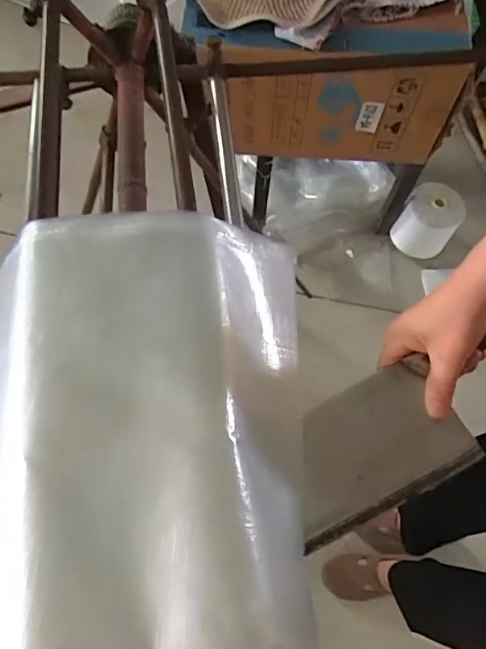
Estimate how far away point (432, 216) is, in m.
1.340
